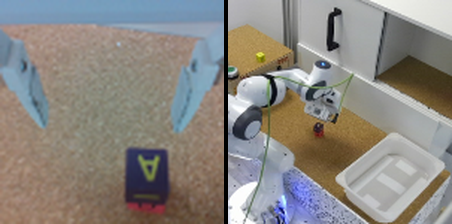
Query: Is the red block located at 147,209 farther from the camera than the top purple block located at 147,169, or is it the other way around? Tell me briefly.
Result: It's the red block.
Query: What depth does the camera see the surface at 89,164 at? Tell me briefly.
Result: Depth: 12.1in.
Query: How much distance separates the camera from the surface at 161,86? Tell me briefly.
Result: 14.5in or so.
Query: If you measured from the camera, would the surface at 180,166 or the surface at 155,150 be closer? Tell me briefly.
Result: Should be the surface at 155,150.
Query: Can you tell how far the surface at 145,54 is from the camera? Tell me briefly.
Result: It's roughly 15.9in from the lens.
Query: Work out whether the surface at 70,57 or the surface at 116,214 is the more distant one. Tell me briefly.
Result: The surface at 70,57, by depth.
Query: What's the spatial distance between the top purple block located at 147,169 and the red block located at 147,209? Tell me briefly.
Result: ~2.4in
